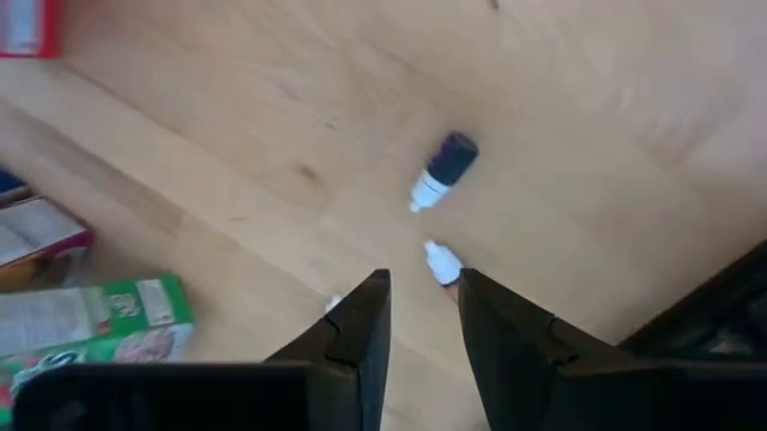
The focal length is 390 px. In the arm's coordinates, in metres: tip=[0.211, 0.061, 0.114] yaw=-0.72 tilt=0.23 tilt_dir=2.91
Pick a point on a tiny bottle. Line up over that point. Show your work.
Tiny bottle: pixel (442, 167)
Where the gripper would land: (446, 170)
Error right in the image: about -0.001 m
Error up in the image: about 0.002 m
Image right, in the arm's axes = (cos(yaw), sin(yaw)) = (cos(-0.72), sin(-0.72)) = (0.752, -0.659)
Image up, in the arm's axes = (-sin(yaw), cos(yaw)) = (0.659, 0.752)
Move = error right * image right + error up * image up = -0.001 * (0.752, -0.659) + 0.002 * (0.659, 0.752) = (0.001, 0.002) m
Goal = tip + move = (0.211, 0.061) + (0.001, 0.002) = (0.212, 0.063) m
Length of the move = sqrt(0.001^2 + 0.002^2) = 0.002 m
Lined up before the move (within 0.02 m)? 0.002 < 0.02, so yes
